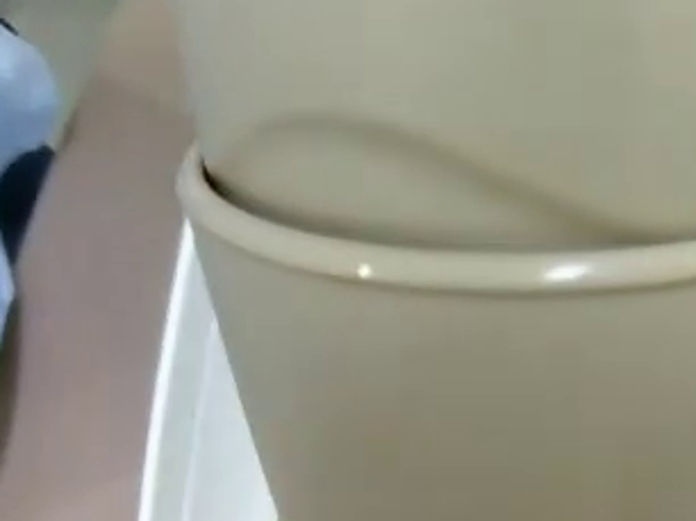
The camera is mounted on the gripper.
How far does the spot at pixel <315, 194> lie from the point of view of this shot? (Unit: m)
0.066 m.
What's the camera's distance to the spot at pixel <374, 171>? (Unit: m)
0.062 m.
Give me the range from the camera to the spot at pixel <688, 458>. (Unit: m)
0.066 m.
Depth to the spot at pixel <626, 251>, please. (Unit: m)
0.058 m.
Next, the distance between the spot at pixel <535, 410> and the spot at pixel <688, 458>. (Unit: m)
0.015 m.
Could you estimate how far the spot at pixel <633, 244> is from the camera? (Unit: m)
0.059 m.
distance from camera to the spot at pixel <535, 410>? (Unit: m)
0.064 m.
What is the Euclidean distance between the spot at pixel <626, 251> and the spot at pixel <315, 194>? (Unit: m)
0.025 m.
